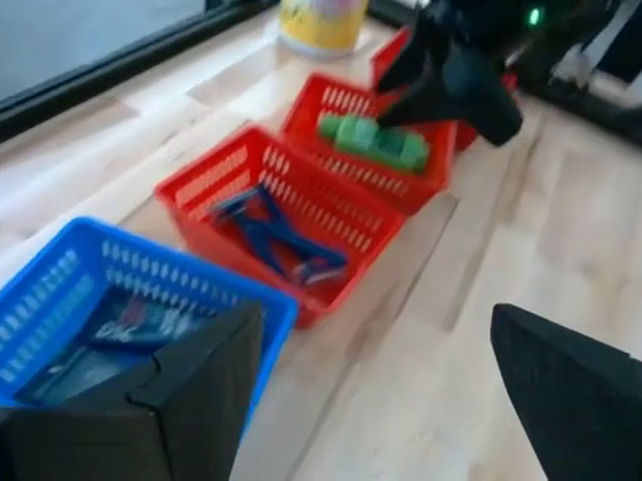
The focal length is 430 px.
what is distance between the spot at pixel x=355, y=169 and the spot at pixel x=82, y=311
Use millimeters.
246
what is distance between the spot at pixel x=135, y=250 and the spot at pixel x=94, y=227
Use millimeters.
29
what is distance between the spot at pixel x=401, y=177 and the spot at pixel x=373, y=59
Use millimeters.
174
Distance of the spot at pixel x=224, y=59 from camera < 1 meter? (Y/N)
Y
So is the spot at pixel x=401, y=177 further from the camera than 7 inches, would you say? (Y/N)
Y
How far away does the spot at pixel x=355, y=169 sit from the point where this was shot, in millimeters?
399
